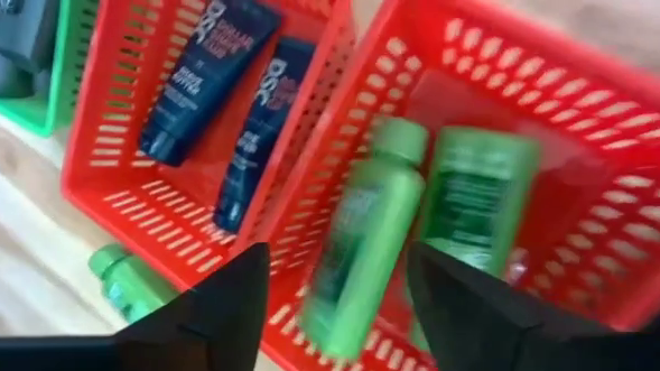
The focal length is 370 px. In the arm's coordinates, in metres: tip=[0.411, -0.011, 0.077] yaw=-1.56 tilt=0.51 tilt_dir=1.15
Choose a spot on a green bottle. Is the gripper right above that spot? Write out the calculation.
Green bottle: at (373, 218)
Spot straight below the gripper: (383, 233)
Gap right in the image: about -0.004 m
Gap up in the image: about 0.005 m
Image right, in the arm's axes = (cos(yaw), sin(yaw)) = (cos(-1.56), sin(-1.56)) = (0.011, -1.000)
Image up, in the arm's axes = (-sin(yaw), cos(yaw)) = (1.000, 0.011)
Move = gap right * image right + gap up * image up = -0.004 * (0.011, -1.000) + 0.005 * (1.000, 0.011) = (0.005, 0.004) m
Target = tip + move = (0.411, -0.011) + (0.005, 0.004) = (0.416, -0.007) m
Length of the move = sqrt(0.005^2 + 0.004^2) = 0.006 m
Lined up (within 0.02 m)? 0.006 < 0.02, so yes
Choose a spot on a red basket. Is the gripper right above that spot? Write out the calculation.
Red basket: at (455, 65)
Spot straight below the gripper: (383, 233)
Gap right in the image: about 0.020 m
Gap up in the image: about 0.068 m
Image right, in the arm's axes = (cos(yaw), sin(yaw)) = (cos(-1.56), sin(-1.56)) = (0.011, -1.000)
Image up, in the arm's axes = (-sin(yaw), cos(yaw)) = (1.000, 0.011)
Move = gap right * image right + gap up * image up = 0.020 * (0.011, -1.000) + 0.068 * (1.000, 0.011) = (0.068, -0.019) m
Target = tip + move = (0.411, -0.011) + (0.068, -0.019) = (0.479, -0.030) m
Length of the move = sqrt(0.068^2 + (-0.019)^2) = 0.071 m
Lined up (within 0.02 m)? 0.071 >= 0.02, so no
